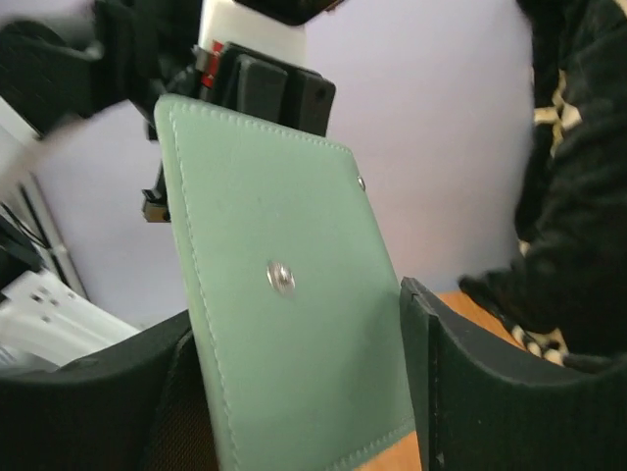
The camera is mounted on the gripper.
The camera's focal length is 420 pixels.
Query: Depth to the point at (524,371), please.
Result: About 6.7cm
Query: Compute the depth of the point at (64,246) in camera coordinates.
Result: About 68.3cm
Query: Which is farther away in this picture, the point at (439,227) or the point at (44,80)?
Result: The point at (439,227)
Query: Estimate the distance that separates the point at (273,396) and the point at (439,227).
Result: About 66.7cm
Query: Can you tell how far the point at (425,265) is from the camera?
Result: About 75.9cm
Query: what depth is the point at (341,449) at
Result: About 10.8cm
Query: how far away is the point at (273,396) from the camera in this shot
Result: About 10.1cm
